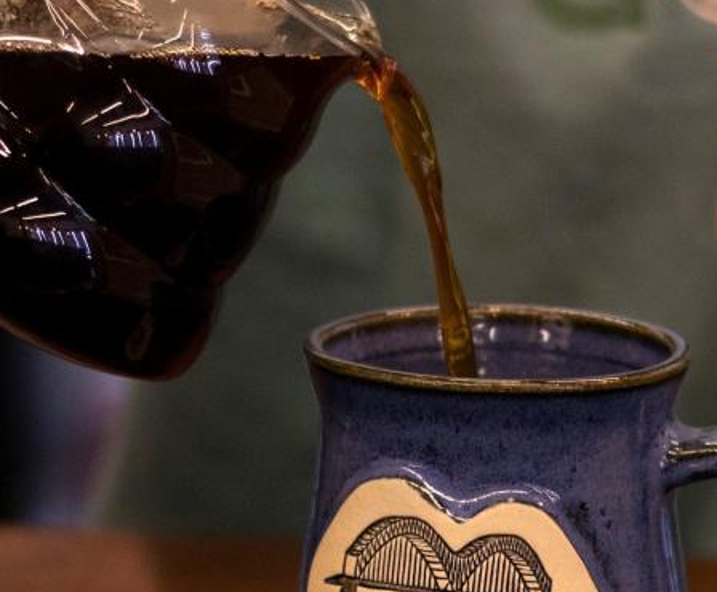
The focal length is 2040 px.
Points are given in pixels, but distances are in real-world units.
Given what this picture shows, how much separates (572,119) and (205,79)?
53 centimetres

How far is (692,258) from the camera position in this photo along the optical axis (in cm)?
111

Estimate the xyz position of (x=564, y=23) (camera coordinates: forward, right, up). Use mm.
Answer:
(1093, 109, 145)

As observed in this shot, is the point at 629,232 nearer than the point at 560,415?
No

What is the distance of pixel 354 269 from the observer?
1.14m

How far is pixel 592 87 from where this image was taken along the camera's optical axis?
3.56ft

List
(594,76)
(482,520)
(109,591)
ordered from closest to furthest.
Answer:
(482,520) < (109,591) < (594,76)

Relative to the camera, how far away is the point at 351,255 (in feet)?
3.73

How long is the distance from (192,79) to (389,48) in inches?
21.3

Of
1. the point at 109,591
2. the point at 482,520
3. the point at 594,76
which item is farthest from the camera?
the point at 594,76

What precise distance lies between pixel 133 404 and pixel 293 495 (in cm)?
11

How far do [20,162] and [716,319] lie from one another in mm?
604

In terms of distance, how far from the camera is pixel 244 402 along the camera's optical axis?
117cm

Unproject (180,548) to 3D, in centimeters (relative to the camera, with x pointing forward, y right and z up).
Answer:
(92, -8, -11)

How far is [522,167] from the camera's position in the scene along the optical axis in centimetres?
111

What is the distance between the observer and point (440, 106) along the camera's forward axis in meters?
1.12

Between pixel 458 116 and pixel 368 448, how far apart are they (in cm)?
53

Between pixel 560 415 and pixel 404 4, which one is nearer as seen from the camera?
pixel 560 415

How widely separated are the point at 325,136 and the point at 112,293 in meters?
0.53

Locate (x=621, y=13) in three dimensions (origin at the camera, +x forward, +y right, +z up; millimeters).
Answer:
(1090, 139, 150)

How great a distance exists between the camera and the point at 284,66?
0.60 metres

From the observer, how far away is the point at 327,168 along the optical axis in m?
1.13

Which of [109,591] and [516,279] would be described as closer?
[109,591]
